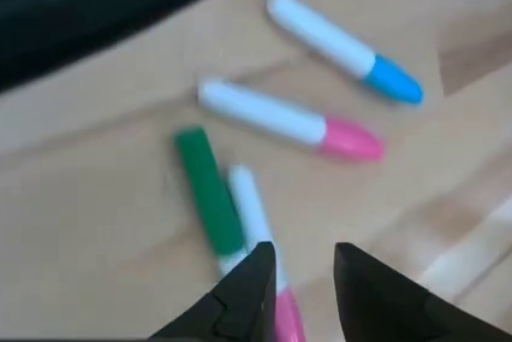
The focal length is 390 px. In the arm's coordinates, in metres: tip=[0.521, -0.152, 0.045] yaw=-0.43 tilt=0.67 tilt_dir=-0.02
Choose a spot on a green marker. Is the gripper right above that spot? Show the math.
Green marker: pixel (208, 194)
Going straight down, the gripper lands at: (238, 239)
Gap right in the image ~ -0.011 m
Gap up in the image ~ 0.017 m
Image right, in the arm's axes = (cos(yaw), sin(yaw)) = (cos(-0.43), sin(-0.43)) = (0.909, -0.417)
Image up, in the arm's axes = (-sin(yaw), cos(yaw)) = (0.417, 0.909)
Move = gap right * image right + gap up * image up = -0.011 * (0.909, -0.417) + 0.017 * (0.417, 0.909) = (-0.003, 0.020) m
Target = tip + move = (0.521, -0.152) + (-0.003, 0.020) = (0.518, -0.132) m
Length of the move = sqrt((-0.003)**2 + 0.020**2) = 0.02022 m
Lined up (within 0.02 m)? 0.02022 >= 0.02, so no
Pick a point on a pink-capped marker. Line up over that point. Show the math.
Pink-capped marker: pixel (285, 319)
Going straight down, the gripper lands at: (238, 239)
Gap right in the image ~ 0.022 m
Gap up in the image ~ -0.036 m
Image right, in the arm's axes = (cos(yaw), sin(yaw)) = (cos(-0.43), sin(-0.43)) = (0.909, -0.417)
Image up, in the arm's axes = (-sin(yaw), cos(yaw)) = (0.417, 0.909)
Move = gap right * image right + gap up * image up = 0.022 * (0.909, -0.417) + (-0.036) * (0.417, 0.909) = (0.005, -0.042) m
Target = tip + move = (0.521, -0.152) + (0.005, -0.042) = (0.526, -0.194) m
Length of the move = sqrt(0.005**2 + (-0.042)**2) = 0.042 m
Lined up before moving (within 0.02 m)? 0.042 >= 0.02, so no
